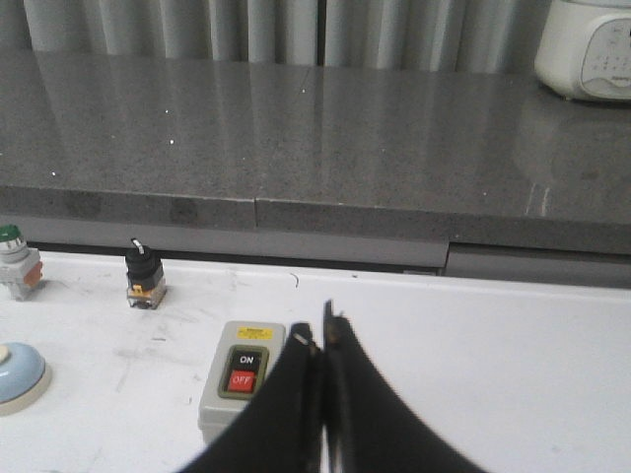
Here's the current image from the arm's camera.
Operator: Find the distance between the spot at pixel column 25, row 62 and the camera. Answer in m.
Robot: 1.017 m
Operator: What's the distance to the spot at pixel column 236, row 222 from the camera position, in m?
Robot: 0.549 m
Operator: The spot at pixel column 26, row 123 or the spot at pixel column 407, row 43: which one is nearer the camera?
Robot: The spot at pixel column 26, row 123
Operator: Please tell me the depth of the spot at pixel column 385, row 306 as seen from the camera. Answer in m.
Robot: 0.530 m
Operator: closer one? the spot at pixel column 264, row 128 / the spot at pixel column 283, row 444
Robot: The spot at pixel column 283, row 444
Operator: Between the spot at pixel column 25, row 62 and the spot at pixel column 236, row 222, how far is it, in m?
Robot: 0.769 m
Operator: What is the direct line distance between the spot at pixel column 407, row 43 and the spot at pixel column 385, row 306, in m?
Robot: 0.739 m
